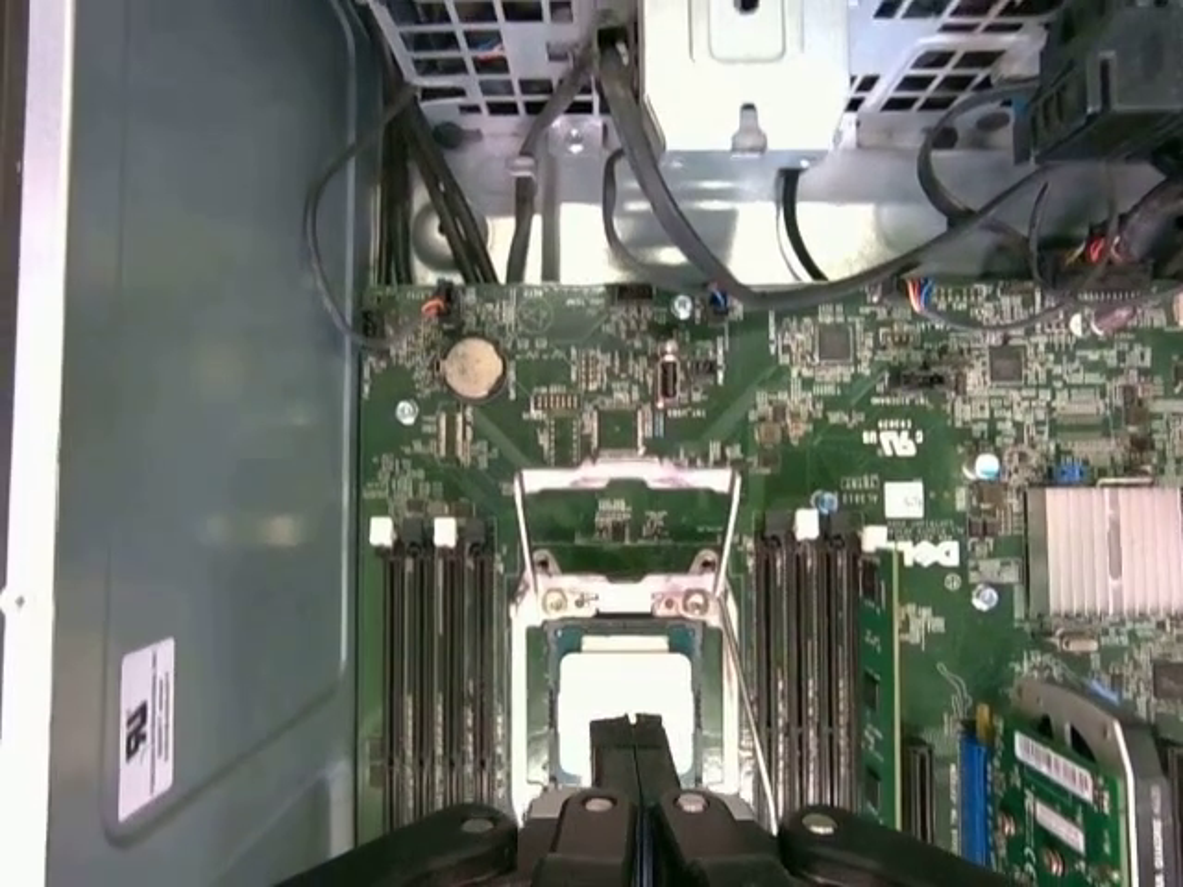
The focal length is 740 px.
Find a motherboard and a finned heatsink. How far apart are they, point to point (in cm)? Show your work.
Motherboard: pixel (856, 540), depth ≈ 23.7 cm
Finned heatsink: pixel (1102, 544), depth ≈ 23.3 cm
Difference across the image ≈ 7.8 cm
Depth difference = 23.7 - 23.3 = 0.4 cm
Straight-line distance = √(difference across the image² + depth difference²) = √(7.8² + 0.4²) = 7.8 cm
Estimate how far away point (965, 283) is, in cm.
25.0
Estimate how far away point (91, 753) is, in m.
0.123
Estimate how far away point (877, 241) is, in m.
0.264
